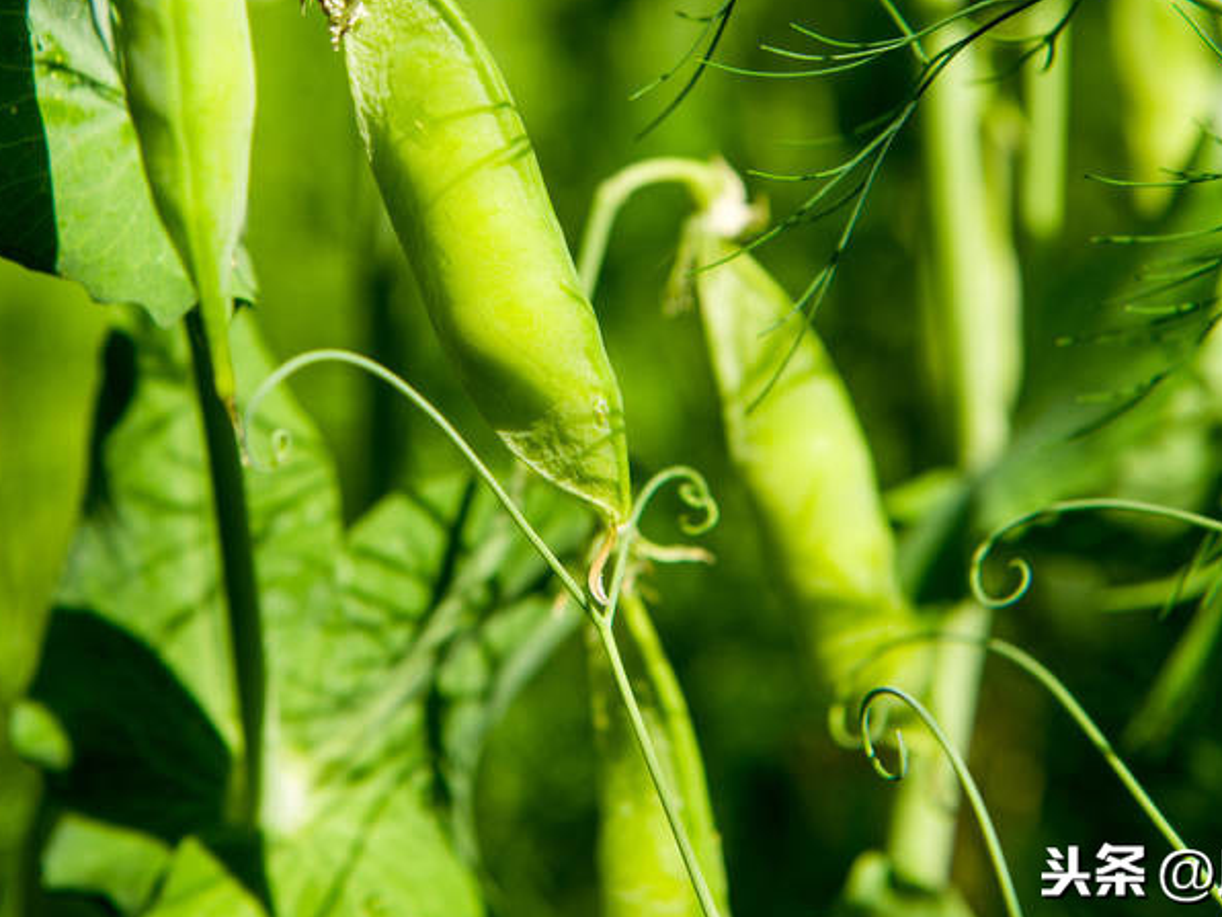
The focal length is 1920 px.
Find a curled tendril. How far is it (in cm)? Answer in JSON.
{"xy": [441, 425], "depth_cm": 17.9}
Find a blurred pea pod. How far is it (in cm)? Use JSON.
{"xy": [183, 13], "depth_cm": 17.5}
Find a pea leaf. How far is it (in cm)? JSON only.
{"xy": [7, 3], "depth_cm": 19.4}
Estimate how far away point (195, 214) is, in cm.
17.7
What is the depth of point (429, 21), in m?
0.190
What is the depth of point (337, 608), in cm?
25.4
